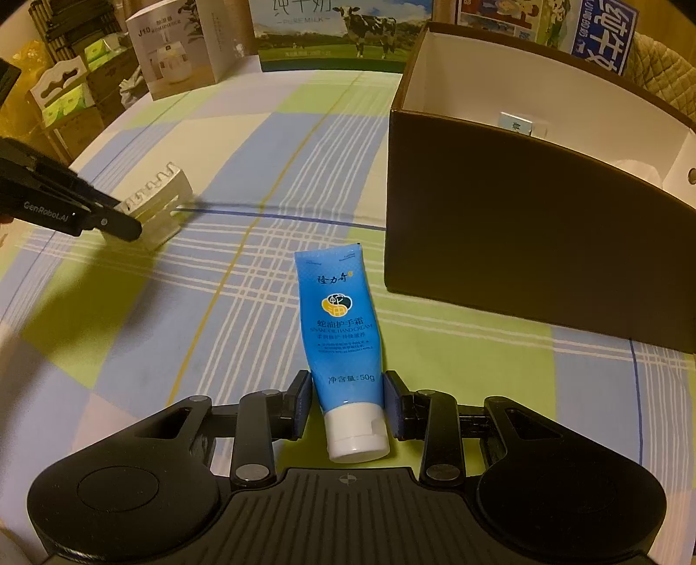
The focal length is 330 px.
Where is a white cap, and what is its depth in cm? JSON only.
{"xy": [356, 428], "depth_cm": 12.3}
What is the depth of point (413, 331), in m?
0.19
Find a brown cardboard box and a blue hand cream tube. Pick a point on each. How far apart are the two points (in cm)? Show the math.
Brown cardboard box: pixel (501, 220), depth ~ 12.9 cm
Blue hand cream tube: pixel (342, 342), depth ~ 14.8 cm
Difference across the image ~ 8.8 cm
Depth difference = 14.8 - 12.9 = 1.9 cm
Straight-line distance = sqrt(difference across the image**2 + depth difference**2) = sqrt(8.8**2 + 1.9**2) = 9.0 cm
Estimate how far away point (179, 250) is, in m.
0.23
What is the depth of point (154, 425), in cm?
7.0
